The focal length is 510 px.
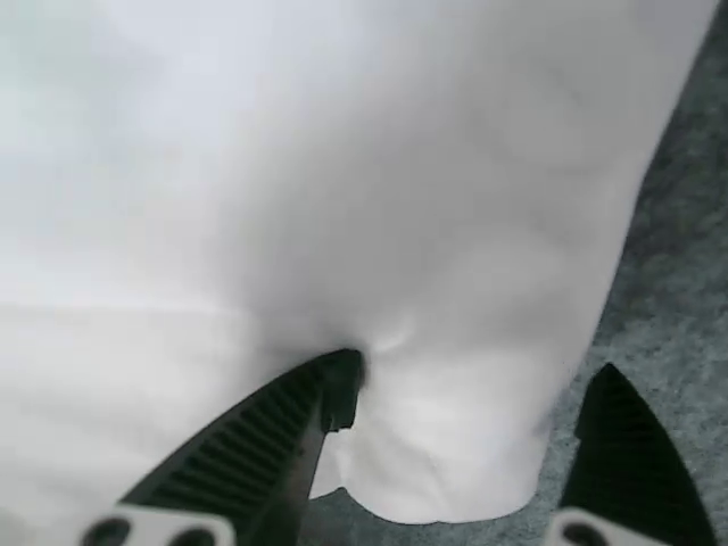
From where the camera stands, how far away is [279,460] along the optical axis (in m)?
0.111

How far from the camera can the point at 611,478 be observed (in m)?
0.106

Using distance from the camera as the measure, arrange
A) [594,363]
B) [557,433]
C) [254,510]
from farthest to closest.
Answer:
[557,433]
[594,363]
[254,510]

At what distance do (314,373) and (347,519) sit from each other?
0.172 feet

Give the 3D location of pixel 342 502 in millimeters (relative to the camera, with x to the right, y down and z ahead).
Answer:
(-11, 74, 166)

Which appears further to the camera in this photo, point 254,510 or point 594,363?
point 594,363

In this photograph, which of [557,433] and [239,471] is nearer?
[239,471]

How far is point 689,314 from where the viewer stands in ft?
0.388

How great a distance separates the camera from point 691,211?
101mm

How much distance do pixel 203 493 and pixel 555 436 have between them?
112 mm

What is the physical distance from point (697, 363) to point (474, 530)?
8.8 centimetres

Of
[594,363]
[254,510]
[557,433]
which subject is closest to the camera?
[254,510]

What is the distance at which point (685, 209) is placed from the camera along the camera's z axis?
100 millimetres

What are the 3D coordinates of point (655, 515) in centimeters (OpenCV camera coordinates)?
(5.3, 4.6, 9.7)

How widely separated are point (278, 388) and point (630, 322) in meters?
0.085

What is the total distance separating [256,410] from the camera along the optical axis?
121 millimetres

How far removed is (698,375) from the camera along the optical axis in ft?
0.434

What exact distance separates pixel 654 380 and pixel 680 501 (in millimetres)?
38

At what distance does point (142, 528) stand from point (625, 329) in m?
0.106

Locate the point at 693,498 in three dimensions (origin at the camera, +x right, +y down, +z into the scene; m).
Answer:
(0.062, 0.044, 0.100)

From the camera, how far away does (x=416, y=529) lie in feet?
0.540

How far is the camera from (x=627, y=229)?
108 millimetres
